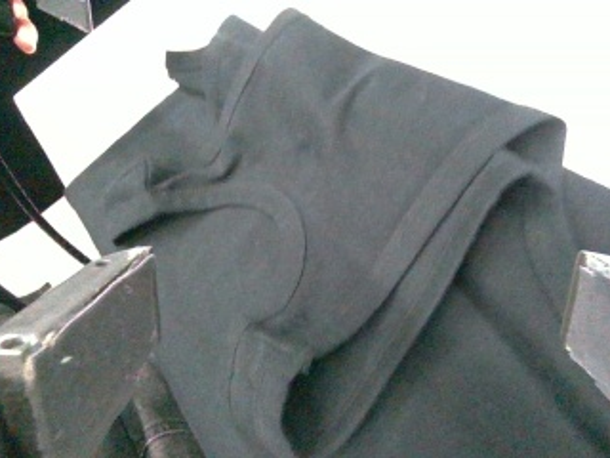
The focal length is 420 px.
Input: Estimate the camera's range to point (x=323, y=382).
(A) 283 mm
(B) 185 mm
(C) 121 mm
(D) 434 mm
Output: B
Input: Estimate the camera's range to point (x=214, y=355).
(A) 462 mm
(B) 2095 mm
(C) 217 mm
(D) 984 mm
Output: C
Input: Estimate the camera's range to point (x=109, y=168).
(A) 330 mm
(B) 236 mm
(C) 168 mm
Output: A
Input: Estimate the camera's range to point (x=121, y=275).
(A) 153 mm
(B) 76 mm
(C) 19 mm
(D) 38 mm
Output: B
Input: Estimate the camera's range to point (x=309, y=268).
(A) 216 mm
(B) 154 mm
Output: A
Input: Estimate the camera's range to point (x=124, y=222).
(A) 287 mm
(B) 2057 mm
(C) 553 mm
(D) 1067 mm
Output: A
